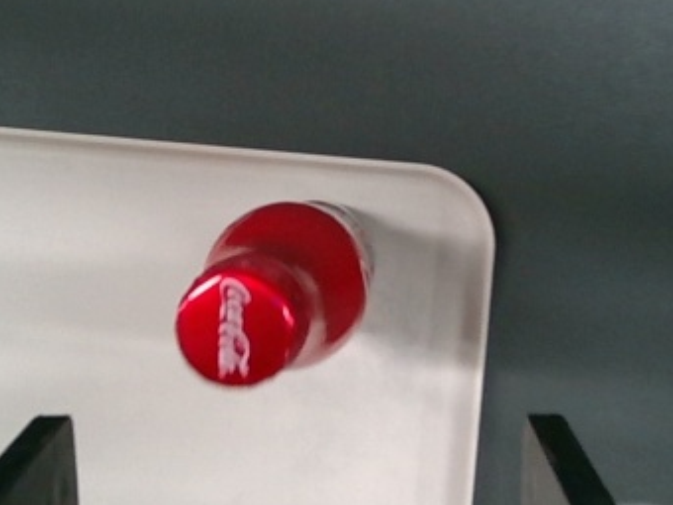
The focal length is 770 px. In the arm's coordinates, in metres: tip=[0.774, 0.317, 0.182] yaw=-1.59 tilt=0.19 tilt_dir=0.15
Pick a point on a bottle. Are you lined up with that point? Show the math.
Bottle: pixel (276, 300)
Where the gripper would land: (314, 369)
Gap right in the image: about -0.004 m
Gap up in the image: about 0.025 m
Image right, in the arm's axes = (cos(yaw), sin(yaw)) = (cos(-1.59), sin(-1.59)) = (-0.019, -1.000)
Image up, in the arm's axes = (-sin(yaw), cos(yaw)) = (1.000, -0.019)
Move = gap right * image right + gap up * image up = -0.004 * (-0.019, -1.000) + 0.025 * (1.000, -0.019) = (0.025, 0.004) m
Goal = tip + move = (0.774, 0.317) + (0.025, 0.004) = (0.799, 0.321) m
Length of the move = sqrt(0.025^2 + 0.004^2) = 0.025 m
Lined up (within 0.02 m)? 0.025 >= 0.02, so no
